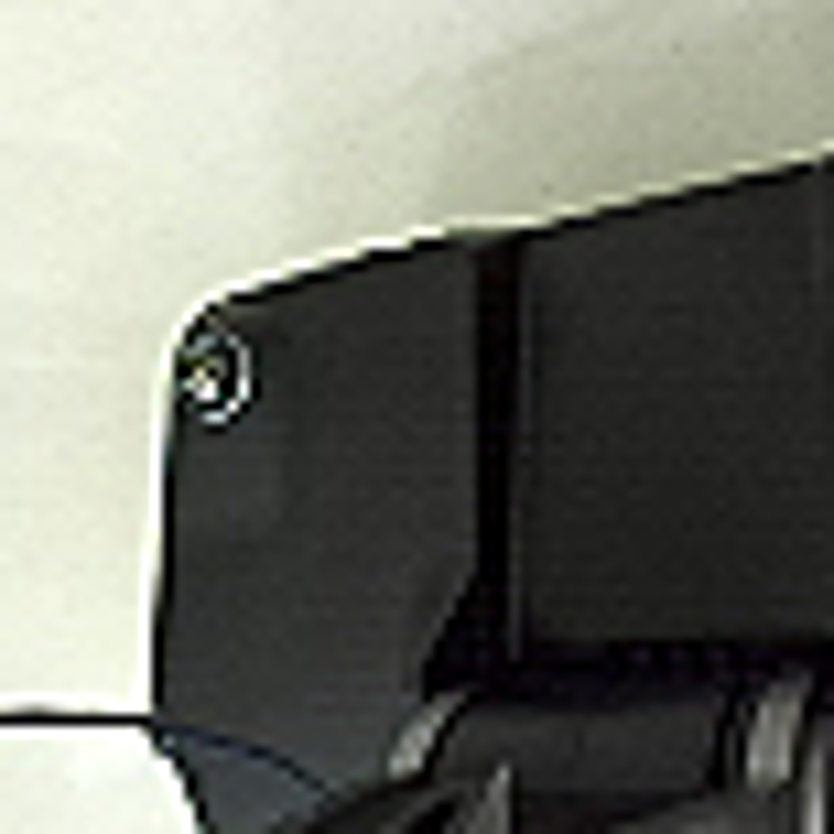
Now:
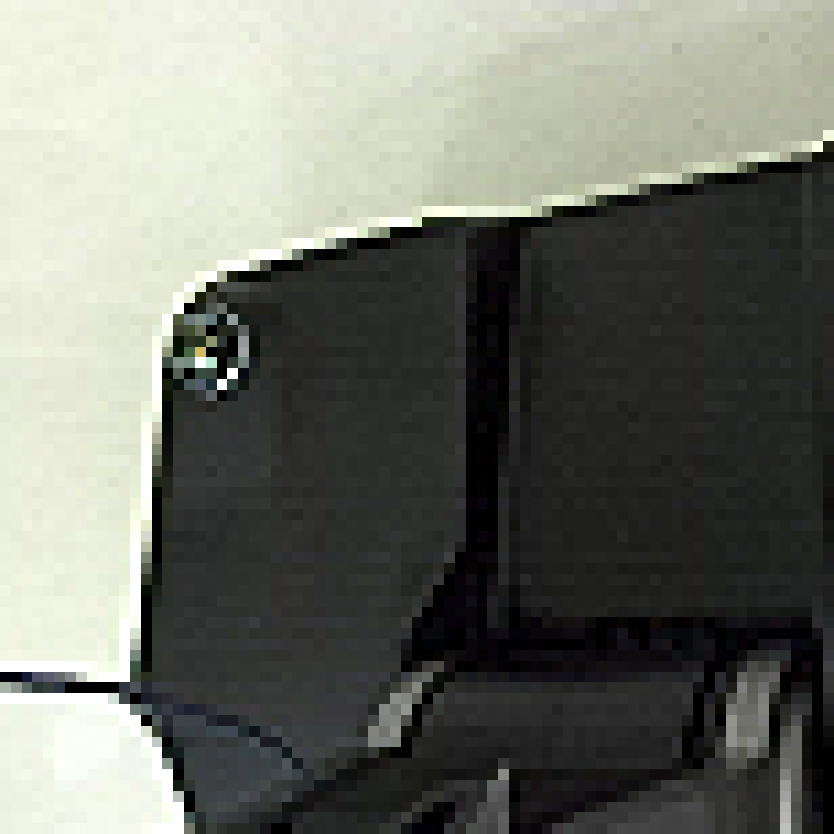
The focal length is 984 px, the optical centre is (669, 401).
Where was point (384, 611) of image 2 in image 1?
[397, 637]
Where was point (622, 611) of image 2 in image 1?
[638, 633]
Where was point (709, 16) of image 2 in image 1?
[708, 13]
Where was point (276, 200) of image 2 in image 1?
[275, 210]
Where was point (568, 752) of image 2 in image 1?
[589, 789]
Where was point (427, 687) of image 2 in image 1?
[448, 717]
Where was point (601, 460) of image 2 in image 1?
[612, 478]
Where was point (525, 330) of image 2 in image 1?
[531, 345]
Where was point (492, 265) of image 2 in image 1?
[497, 282]
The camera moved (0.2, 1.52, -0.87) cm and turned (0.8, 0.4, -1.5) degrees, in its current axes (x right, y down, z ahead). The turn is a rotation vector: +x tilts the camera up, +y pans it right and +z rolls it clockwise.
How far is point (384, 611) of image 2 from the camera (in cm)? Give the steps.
In image 1: (397, 637)
Lens distortion: small
Corrected for the turn = (397, 637) rotated by (-0.8, -0.4, 1.5) degrees = (382, 645)
Parallax in y = 645 - 611 = 34 px
Pixels from centre = 645 - 401 = 244 px
Depth = (focal length × move down - pixels from centre × move ahead) / parallax = (984 × 1.52 - 244 × (-0.87)) / 34 = (1495.68 - (-212.28)) / 34 = 1707.96 / 34 = 50.2 cm
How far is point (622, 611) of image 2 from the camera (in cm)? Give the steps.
In image 1: (638, 633)
Lens distortion: small
Corrected for the turn = (638, 633) rotated by (-0.8, -0.4, 1.5) degrees = (625, 647)
Parallax in y = 647 - 611 = 36 px
Pixels from centre = 647 - 401 = 246 px
Depth = (focal length × move down - pixels from centre × move ahead) / parallax = (984 × 1.52 - 246 × (-0.87)) / 36 = (1495.68 - (-214.02)) / 36 = 1709.7 / 36 = 47.5 cm
